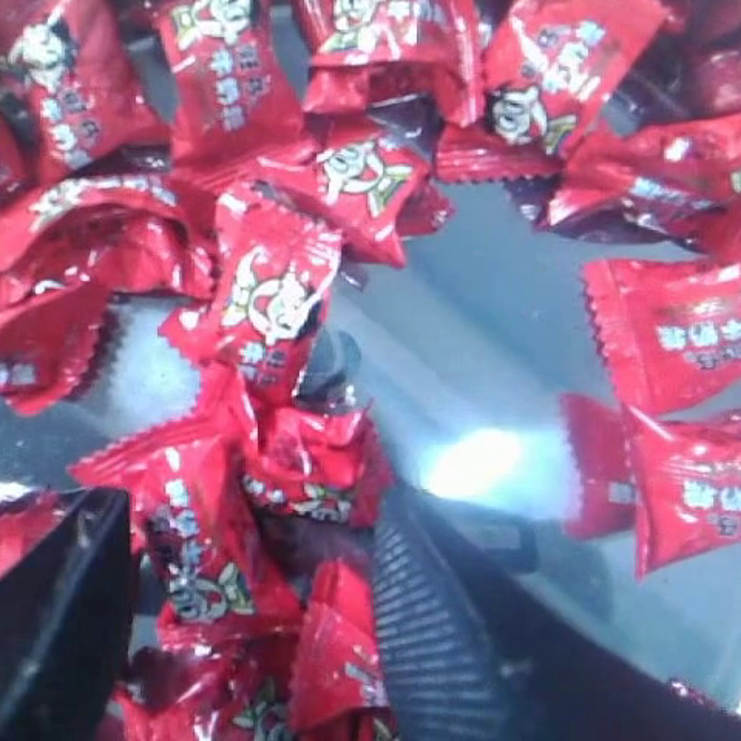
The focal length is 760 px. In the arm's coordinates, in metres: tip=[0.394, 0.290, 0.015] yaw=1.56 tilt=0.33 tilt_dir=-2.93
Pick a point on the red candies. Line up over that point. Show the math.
Red candies: pixel (270, 301)
Going straight down, the gripper lands at: (259, 528)
Offset right in the image ≈ 0.002 m
Offset up in the image ≈ 0.038 m
Image right, in the arm's axes = (cos(yaw), sin(yaw)) = (cos(1.56), sin(1.56)) = (0.011, 1.000)
Image up, in the arm's axes = (-sin(yaw), cos(yaw)) = (-1.000, 0.011)
Move = offset right · image right + offset up · image up = 0.002 · (0.011, 1.000) + 0.038 · (-1.000, 0.011) = (-0.038, 0.002) m
Target = tip + move = (0.394, 0.290) + (-0.038, 0.002) = (0.356, 0.292) m
Distance to move = √((-0.038)² + 0.002²) = 0.038 m
Lined up already (within 0.02 m)? 0.038 ≥ 0.02, so no
